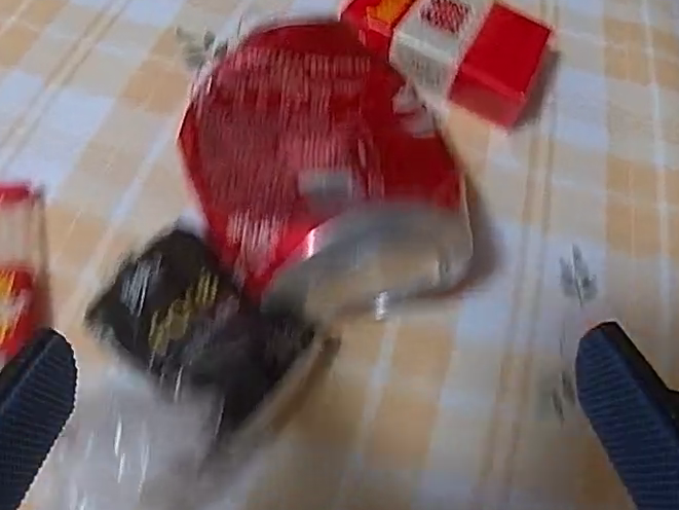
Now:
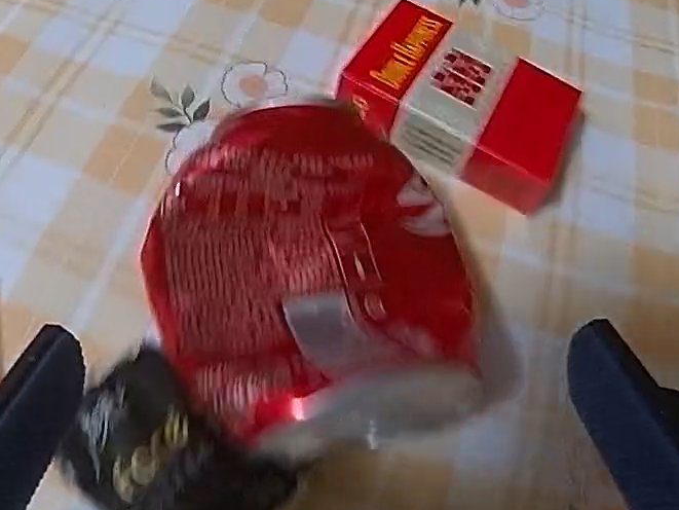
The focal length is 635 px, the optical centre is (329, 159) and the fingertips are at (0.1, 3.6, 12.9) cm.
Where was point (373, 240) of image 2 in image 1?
[373, 134]
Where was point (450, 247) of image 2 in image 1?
[440, 147]
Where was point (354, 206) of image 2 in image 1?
[357, 105]
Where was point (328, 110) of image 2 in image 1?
[333, 25]
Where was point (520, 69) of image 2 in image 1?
[496, 9]
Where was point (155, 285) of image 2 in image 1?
[190, 163]
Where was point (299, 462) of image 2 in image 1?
[314, 315]
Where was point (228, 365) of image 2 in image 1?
[253, 210]
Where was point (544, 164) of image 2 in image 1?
[521, 82]
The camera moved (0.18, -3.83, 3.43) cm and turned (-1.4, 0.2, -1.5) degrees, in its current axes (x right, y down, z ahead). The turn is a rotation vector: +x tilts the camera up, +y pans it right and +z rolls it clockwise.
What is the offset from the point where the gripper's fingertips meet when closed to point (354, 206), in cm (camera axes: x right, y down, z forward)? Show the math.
Same point in image 1: (357, 105)
Lens distortion: small
Without the rotation = (357, 105) rotated by (1.4, -0.2, 1.5) degrees = (356, 90)
Shift in y = 90 - 206 = -116 px
Pixels from centre = 90 - 159 = -69 px
Depth = (focal length × move down - pixels from centre × move ahead) / shift = (635 × (-3.83) - (-69) × 3.43) / (-116) = (-2432.05 - (-236.67)) / (-116) = -2195.38 / (-116) = 18.9 cm
Right of the camera = (x - centre x) × depth / focal length = (354 - 329) × 18.9 / 635 = 0.7 cm
Down from the camera = (y - centre y) × depth / focal length = (206 - 159) × 18.9 / 635 = 1.4 cm
From the fingertips = (right, down, depth) - fingertips = (0.7, 1.4, 18.9) - (0.1, 3.6, 12.9) = (0.6, -2.2, 6.0) cm
Between the fingers? no
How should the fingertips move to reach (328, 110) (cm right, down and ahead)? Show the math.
Same point in image 1: (333, 25)
Lens distortion: small
Without the rotation = (333, 25) rotated by (1.4, -0.2, 1.5) degrees = (335, 9)
Shift in y = 9 - 110 = -101 px
Pixels from centre = 9 - 159 = -150 px
Depth = (focal length × move down - pixels from centre × move ahead) / shift = (635 × (-3.83) - (-150) × 3.43) / (-101) = (-2432.05 - (-514.5)) / (-101) = -1917.55 / (-101) = 19.0 cm
Right of the camera = (x - centre x) × depth / focal length = (328 - 329) × 19.0 / 635 = 0.0 cm
Down from the camera = (y - centre y) × depth / focal length = (110 - 159) × 19.0 / 635 = -1.5 cm
From the fingertips = (right, down, depth) - fingertips = (0.0, -1.5, 19.0) - (0.1, 3.6, 12.9) = (-0.1, -5.1, 6.1) cm
Between the fingers? no
